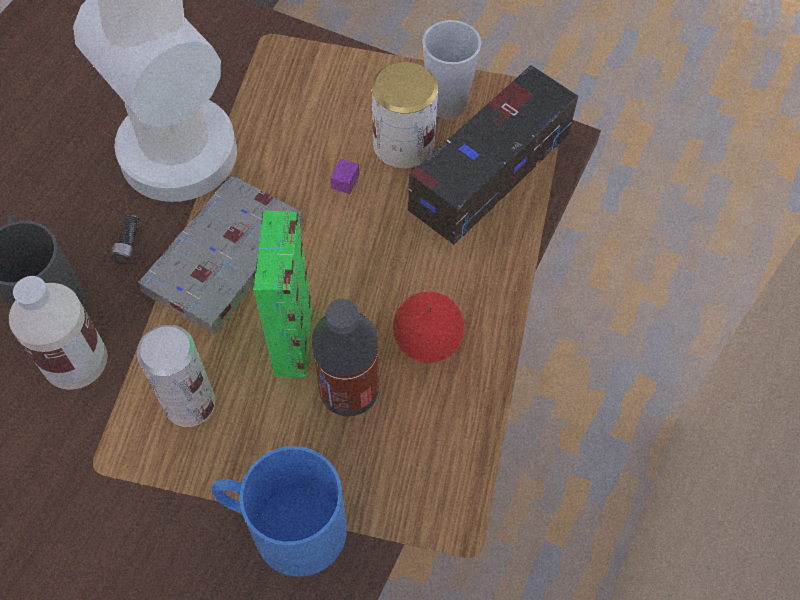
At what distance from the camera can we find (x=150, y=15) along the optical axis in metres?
0.94

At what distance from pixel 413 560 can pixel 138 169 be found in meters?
0.83

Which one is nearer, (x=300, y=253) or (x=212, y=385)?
(x=300, y=253)

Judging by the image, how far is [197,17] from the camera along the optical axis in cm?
129.7

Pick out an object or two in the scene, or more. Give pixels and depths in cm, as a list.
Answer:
- can [176, 375]: 90.9 cm
- box [491, 154]: 110.0 cm

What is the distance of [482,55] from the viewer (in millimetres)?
2167

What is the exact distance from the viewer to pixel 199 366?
0.94 meters

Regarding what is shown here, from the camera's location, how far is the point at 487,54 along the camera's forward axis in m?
2.17

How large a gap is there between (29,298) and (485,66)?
143.5 centimetres

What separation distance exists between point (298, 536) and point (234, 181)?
41.8 centimetres

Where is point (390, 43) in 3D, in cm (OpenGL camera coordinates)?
(-2.1, 56.6, -218.2)

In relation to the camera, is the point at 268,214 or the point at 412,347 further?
the point at 412,347

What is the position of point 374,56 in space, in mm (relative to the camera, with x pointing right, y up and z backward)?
(-33, 312, -1265)

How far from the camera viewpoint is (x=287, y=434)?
101.5 centimetres

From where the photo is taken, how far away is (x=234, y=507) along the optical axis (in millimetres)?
943

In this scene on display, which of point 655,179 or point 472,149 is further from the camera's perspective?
point 655,179

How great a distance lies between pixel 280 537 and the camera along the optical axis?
0.96 metres

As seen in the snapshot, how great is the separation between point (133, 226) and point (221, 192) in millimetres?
106
